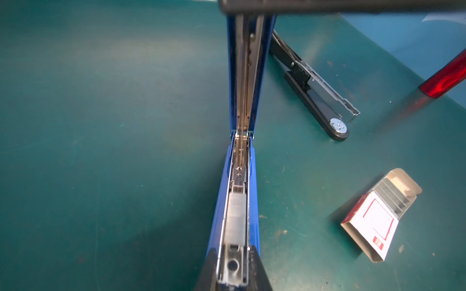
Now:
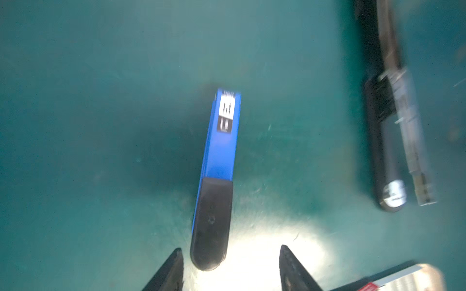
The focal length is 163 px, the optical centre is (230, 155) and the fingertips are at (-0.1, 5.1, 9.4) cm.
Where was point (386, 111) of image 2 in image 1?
[305, 78]
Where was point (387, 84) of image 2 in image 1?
[298, 65]
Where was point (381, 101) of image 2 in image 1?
[299, 76]
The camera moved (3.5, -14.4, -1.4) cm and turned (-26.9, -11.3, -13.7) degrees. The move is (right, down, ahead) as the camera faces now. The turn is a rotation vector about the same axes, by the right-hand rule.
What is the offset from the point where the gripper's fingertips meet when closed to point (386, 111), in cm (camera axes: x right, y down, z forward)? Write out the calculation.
In image 1: (305, 78)
Lens distortion: small
Corrected for the turn = (305, 78) rotated by (26.9, 11.3, 13.7) degrees = (441, -39)
Parallax in y = -39 - 111 = -150 px
Pixels from centre = -39 - 155 = -194 px
Depth = (focal length * move down - pixels from centre * move ahead) / parallax = (163 * (-14.4) - (-194) * (-1.4)) / (-150) = (-2347.2 - 271.6) / (-150) = -2618.8 / (-150) = 17.5 cm
Right of the camera ≈ 16.8 cm
Down from the camera ≈ -4.4 cm
Offset = (right, down, depth) - fingertips = (16.8, -4.4, 17.5) - (-0.1, 5.1, 9.4) = (16.9, -9.5, 8.1) cm
Between the fingers? no
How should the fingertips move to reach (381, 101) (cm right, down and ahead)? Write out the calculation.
In image 1: (299, 76)
Lens distortion: small
Corrected for the turn = (299, 76) rotated by (26.9, 11.3, 13.7) degrees = (432, -45)
Parallax in y = -45 - 101 = -146 px
Pixels from centre = -45 - 155 = -200 px
Depth = (focal length * move down - pixels from centre * move ahead) / parallax = (163 * (-14.4) - (-200) * (-1.4)) / (-146) = (-2347.2 - 280) / (-146) = -2627.2 / (-146) = 18.0 cm
Right of the camera ≈ 16.6 cm
Down from the camera ≈ -5.6 cm
Offset = (right, down, depth) - fingertips = (16.6, -5.6, 18.0) - (-0.1, 5.1, 9.4) = (16.7, -10.7, 8.6) cm
Between the fingers? no
